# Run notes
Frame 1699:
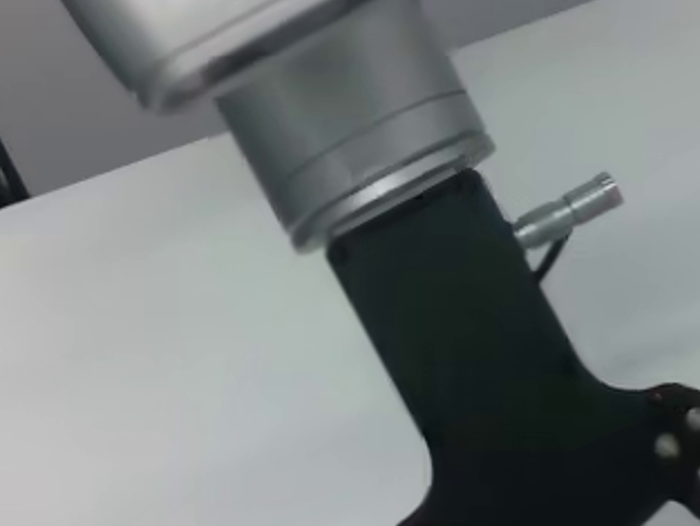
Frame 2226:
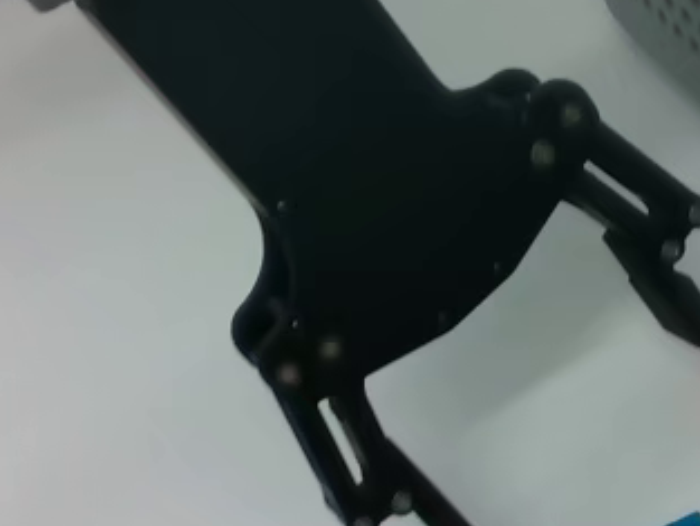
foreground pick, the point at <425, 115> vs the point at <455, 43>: The point at <425, 115>.
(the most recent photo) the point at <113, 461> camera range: 0.422 metres.
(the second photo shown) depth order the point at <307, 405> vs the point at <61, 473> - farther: The point at <61, 473>.
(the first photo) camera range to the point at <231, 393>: 0.537 metres.
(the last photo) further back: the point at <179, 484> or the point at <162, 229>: The point at <162, 229>.
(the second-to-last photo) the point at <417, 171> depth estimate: 0.288 metres.
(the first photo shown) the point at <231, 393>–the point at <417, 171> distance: 0.266 metres.
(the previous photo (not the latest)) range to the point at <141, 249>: 0.641 metres.
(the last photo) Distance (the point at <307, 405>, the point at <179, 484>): 0.134 metres.
